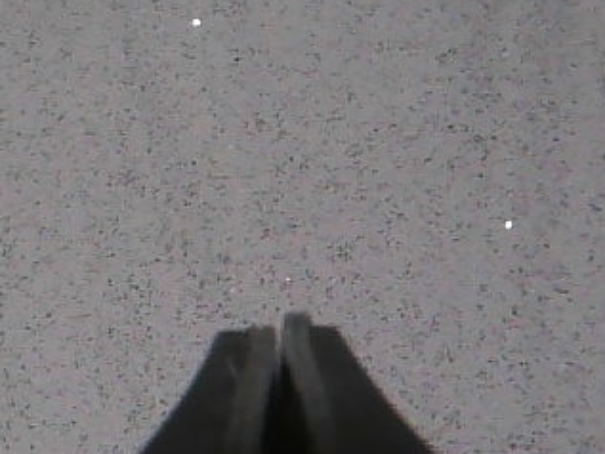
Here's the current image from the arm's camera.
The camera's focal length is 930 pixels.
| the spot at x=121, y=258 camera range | 50 centimetres |
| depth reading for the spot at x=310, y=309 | 46 centimetres |
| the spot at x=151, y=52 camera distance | 57 centimetres |
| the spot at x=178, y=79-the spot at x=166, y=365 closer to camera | The spot at x=166, y=365 |
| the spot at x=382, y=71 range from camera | 53 centimetres |
